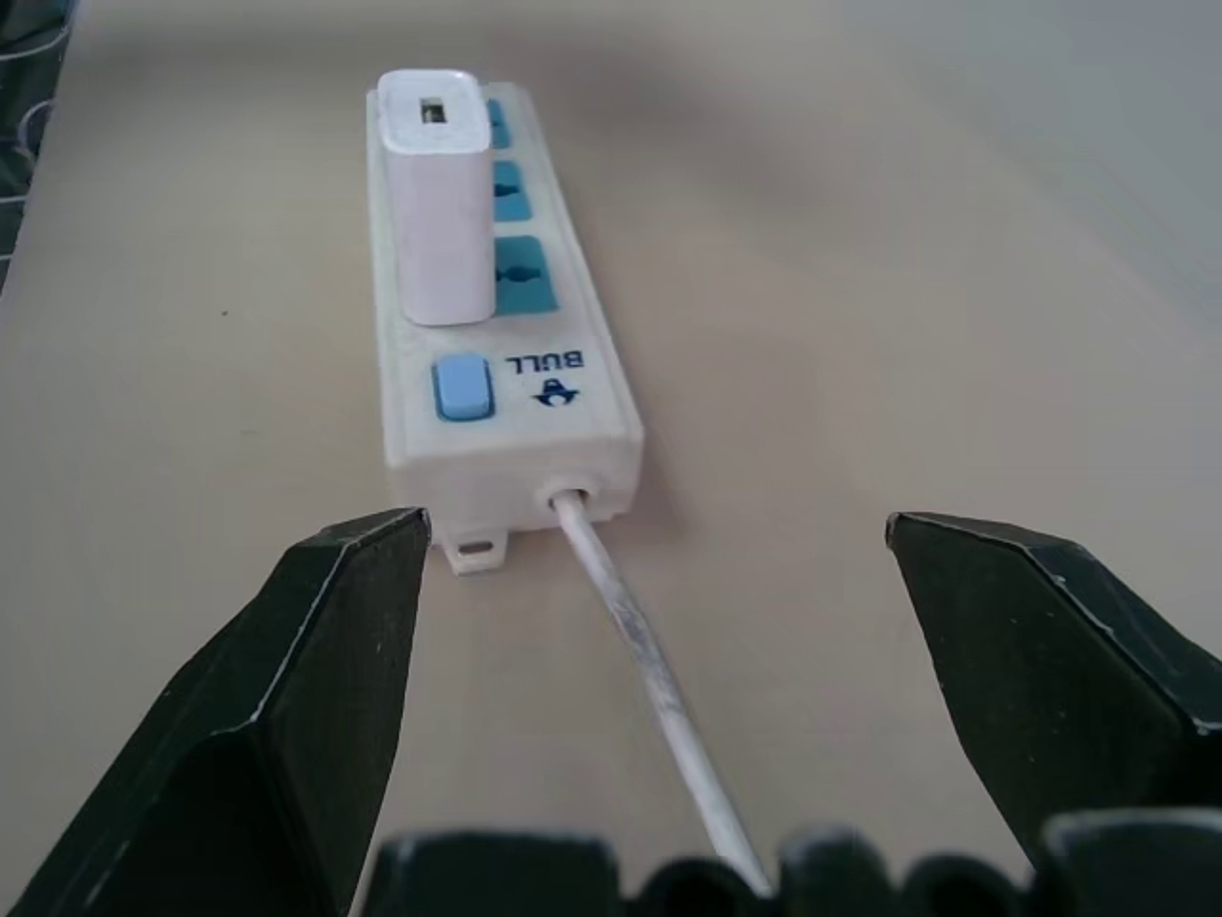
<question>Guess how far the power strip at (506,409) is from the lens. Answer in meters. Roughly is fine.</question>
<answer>Somewhere near 0.17 m.</answer>
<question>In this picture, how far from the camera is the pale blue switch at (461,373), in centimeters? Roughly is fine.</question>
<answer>17 cm.</answer>
